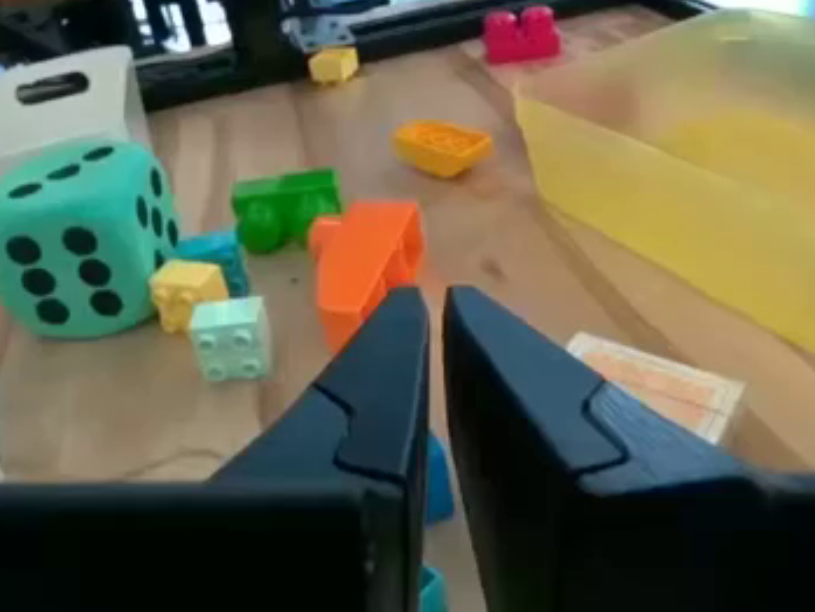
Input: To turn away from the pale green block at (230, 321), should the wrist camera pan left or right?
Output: right
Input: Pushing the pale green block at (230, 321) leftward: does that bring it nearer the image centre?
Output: no
